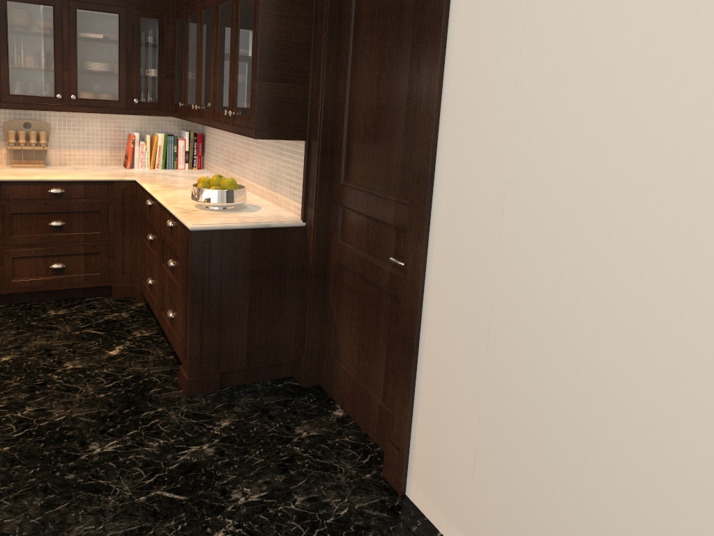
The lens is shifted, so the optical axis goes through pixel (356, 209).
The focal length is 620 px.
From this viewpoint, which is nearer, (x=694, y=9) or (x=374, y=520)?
(x=694, y=9)

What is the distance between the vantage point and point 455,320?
7.21ft

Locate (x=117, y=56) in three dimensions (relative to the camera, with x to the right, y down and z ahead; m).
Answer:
(-1.78, -1.14, 4.58)

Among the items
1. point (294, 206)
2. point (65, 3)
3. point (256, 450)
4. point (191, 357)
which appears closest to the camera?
point (256, 450)

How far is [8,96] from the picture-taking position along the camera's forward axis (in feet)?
14.1

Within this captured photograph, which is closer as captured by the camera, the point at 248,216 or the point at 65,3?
the point at 248,216

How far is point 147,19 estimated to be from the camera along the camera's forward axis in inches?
182

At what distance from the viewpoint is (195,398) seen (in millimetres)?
3175

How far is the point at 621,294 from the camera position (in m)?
1.58

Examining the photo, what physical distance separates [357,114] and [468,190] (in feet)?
3.40

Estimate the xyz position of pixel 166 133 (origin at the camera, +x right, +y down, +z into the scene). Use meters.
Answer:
(-1.55, -0.62, 5.04)

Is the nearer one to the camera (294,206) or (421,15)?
(421,15)

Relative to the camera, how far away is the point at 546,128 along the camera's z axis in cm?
179

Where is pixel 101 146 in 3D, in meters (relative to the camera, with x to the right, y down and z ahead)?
(-2.04, -0.50, 4.91)

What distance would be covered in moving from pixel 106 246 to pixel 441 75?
10.5ft

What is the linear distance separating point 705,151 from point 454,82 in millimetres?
958

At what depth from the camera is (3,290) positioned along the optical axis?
423cm

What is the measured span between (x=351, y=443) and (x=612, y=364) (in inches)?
62.5

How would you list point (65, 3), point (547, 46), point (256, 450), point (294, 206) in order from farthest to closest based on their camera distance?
point (65, 3), point (294, 206), point (256, 450), point (547, 46)

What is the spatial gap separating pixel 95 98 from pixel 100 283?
4.50 ft

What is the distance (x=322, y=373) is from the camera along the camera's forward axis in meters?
3.39

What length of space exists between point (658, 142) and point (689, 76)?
162 millimetres

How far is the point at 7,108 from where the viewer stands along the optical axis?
4.30 m
